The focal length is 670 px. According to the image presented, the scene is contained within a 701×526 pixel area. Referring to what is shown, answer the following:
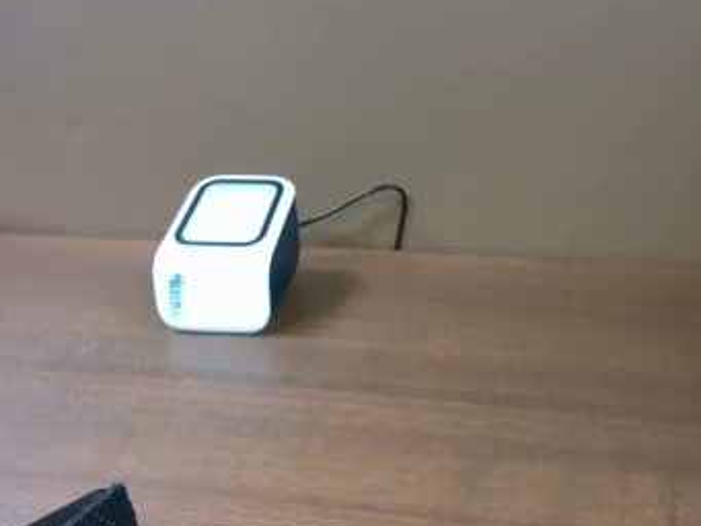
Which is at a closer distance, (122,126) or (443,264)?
(443,264)

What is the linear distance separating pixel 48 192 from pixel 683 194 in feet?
2.04

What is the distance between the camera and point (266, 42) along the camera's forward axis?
602mm

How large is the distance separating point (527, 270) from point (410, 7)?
0.24 meters

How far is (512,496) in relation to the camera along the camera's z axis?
0.34 m

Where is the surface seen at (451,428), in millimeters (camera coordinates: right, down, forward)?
(61, 99, 393)

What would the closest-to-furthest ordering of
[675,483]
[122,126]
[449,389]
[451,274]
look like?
1. [675,483]
2. [449,389]
3. [451,274]
4. [122,126]

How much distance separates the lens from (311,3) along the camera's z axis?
576 millimetres

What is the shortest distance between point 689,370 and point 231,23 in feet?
1.54

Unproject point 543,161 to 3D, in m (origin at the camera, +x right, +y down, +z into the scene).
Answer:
(0.172, -0.091, 0.577)

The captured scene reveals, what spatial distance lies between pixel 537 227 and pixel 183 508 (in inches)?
15.45

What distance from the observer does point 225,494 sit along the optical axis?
1.193ft

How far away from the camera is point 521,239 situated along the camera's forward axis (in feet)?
2.01

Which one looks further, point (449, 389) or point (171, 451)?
point (449, 389)

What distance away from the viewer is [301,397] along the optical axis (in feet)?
1.44

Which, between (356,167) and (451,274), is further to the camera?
(356,167)

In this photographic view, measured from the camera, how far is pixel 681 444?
0.36 metres

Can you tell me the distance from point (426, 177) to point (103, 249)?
32.5cm

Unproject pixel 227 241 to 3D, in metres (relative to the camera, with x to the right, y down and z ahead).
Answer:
(-0.088, -0.016, 0.514)

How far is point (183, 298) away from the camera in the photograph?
515 mm

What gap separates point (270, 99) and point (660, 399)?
1.379 ft

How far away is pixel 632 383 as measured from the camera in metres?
0.41

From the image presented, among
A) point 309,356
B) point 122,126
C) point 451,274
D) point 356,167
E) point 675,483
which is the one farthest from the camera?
point 122,126
